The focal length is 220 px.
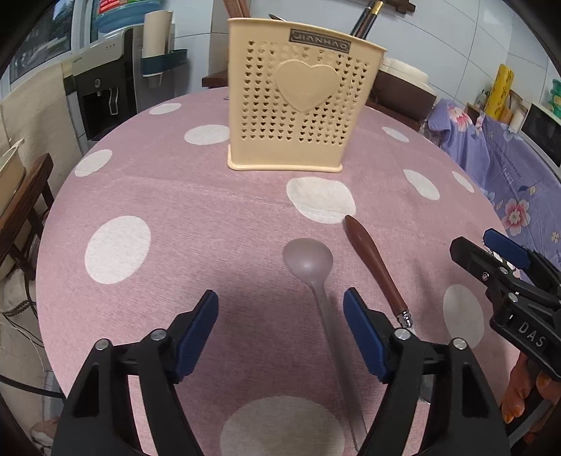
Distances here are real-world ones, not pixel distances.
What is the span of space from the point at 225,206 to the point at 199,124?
198mm

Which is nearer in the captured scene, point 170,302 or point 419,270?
point 170,302

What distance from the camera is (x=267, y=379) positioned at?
0.102 meters

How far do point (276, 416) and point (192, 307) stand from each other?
3.30 inches

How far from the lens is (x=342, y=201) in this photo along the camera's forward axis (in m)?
0.205

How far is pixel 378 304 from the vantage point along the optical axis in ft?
0.456

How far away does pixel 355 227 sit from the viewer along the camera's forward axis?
0.558 ft

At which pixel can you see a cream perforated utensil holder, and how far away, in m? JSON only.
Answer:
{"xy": [287, 105], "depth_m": 0.168}

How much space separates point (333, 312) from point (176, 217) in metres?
0.144

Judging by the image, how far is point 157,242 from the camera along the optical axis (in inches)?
5.82

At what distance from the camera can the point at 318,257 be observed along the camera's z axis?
15.6cm

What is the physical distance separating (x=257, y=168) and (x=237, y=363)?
18.1cm

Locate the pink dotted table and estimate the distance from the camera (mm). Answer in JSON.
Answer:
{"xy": [175, 218], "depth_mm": 165}

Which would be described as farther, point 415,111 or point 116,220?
point 415,111

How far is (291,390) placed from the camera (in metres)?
0.099

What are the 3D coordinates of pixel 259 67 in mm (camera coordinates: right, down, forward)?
(-18, -137, 135)

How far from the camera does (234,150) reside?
201 millimetres

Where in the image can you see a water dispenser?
(105, 91)

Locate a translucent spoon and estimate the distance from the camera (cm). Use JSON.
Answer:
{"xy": [307, 260], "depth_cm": 15.4}

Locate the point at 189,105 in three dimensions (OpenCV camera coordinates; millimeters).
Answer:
(-182, -259, 345)

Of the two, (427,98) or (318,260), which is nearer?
(318,260)

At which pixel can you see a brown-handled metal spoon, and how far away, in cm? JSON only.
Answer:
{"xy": [375, 267], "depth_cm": 15.2}
